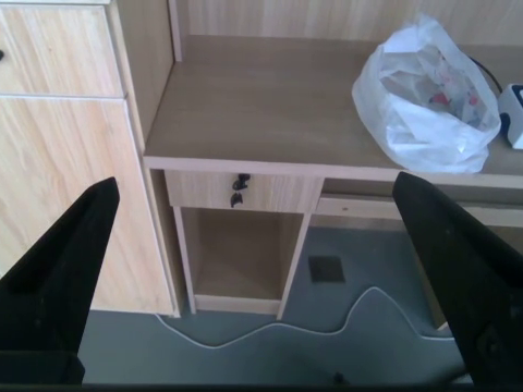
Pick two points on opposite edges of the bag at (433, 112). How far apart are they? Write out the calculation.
Real size ~ 24.1 cm
Opposite edges: (377, 49), (482, 167)
Apparent size = sqrt((482 - 377)**2 + (167 - 49)**2) = 158 px
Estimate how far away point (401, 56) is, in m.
0.64
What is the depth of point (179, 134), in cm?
57.4
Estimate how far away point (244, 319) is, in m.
0.97
